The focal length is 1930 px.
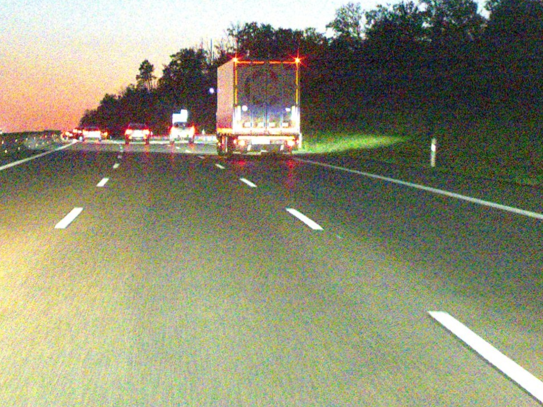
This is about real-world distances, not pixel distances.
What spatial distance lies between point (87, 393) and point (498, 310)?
5.03m

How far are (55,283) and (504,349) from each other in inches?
204

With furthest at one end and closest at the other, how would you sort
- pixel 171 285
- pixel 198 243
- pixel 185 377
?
pixel 198 243, pixel 171 285, pixel 185 377

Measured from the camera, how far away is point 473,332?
13005 millimetres

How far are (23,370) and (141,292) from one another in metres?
4.39

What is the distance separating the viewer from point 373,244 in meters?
21.2

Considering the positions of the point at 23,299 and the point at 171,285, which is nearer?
the point at 23,299

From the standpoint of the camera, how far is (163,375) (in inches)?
426

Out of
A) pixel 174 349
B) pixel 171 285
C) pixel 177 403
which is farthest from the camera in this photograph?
pixel 171 285

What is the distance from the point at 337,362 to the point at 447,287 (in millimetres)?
4652

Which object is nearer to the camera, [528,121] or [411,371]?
[411,371]

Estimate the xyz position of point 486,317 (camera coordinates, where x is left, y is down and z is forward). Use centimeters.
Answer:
(-153, 81, 1386)

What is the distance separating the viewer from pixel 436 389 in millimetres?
10406

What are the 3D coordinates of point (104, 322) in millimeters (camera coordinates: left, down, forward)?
(1179, 829, 13593)

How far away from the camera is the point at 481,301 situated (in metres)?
15.0

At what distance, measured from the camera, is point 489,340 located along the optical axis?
1257cm

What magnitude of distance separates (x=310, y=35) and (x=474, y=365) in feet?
207

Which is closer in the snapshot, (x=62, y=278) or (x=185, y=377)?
(x=185, y=377)

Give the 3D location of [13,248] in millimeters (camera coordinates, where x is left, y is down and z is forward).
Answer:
(2690, 471, 20130)

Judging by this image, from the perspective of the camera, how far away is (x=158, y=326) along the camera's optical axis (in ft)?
43.1

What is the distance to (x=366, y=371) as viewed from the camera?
11141mm

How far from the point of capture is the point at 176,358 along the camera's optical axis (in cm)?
1158

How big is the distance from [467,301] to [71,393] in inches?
214
